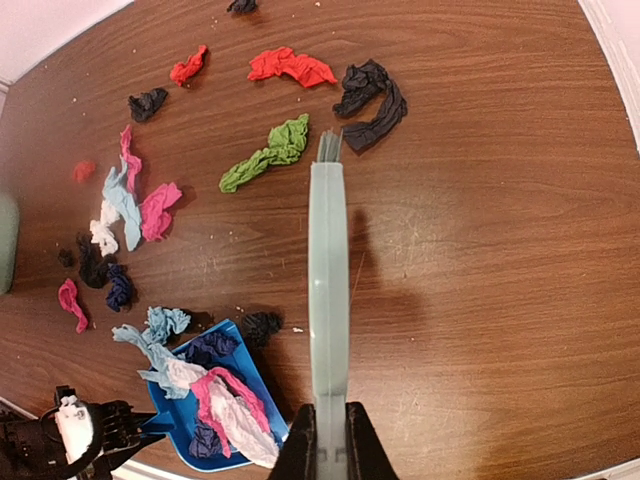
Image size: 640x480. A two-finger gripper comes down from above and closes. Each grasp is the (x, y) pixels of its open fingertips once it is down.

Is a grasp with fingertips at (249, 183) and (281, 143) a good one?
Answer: No

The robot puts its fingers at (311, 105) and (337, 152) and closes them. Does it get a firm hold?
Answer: No

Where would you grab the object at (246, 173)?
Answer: [[259, 137], [273, 178]]

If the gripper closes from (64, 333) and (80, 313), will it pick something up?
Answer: No

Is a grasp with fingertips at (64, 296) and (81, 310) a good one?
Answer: No

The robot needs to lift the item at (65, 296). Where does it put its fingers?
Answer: [[66, 316], [82, 297]]

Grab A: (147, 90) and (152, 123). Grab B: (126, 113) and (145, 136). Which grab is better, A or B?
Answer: A

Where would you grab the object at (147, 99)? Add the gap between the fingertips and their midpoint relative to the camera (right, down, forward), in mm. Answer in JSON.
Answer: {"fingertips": [[136, 90], [161, 116]], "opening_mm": 78, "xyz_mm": [-223, -170, 365]}

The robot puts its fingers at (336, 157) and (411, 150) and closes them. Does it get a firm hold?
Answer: No

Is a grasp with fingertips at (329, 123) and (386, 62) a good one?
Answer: Yes

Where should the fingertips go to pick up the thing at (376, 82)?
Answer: [[338, 90], [408, 88]]

